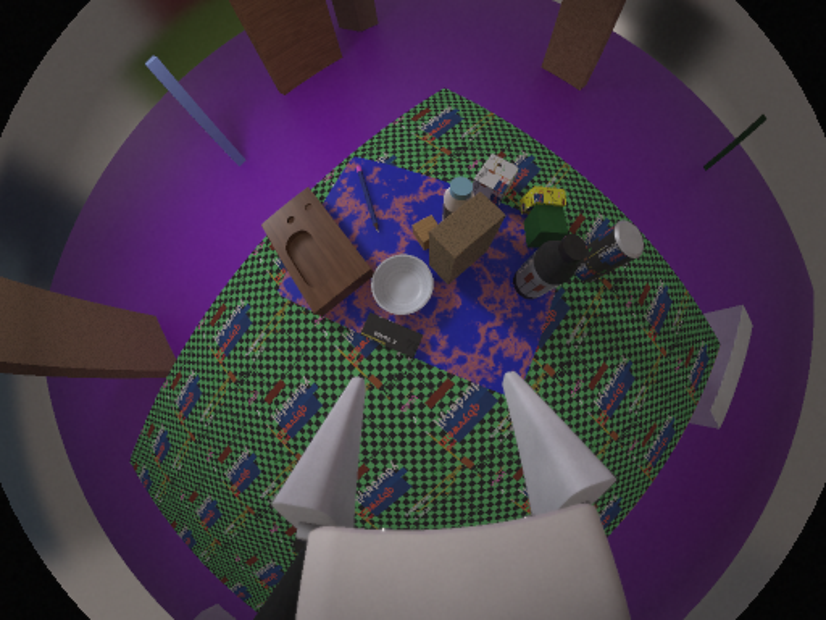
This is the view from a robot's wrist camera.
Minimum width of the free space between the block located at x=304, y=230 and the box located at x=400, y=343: 4.3 centimeters
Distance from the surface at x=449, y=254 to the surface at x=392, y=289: 13.4 centimeters
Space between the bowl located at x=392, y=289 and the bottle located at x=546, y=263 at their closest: 12.3 centimeters
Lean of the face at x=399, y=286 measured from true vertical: 90°
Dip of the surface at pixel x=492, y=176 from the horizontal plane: 1°
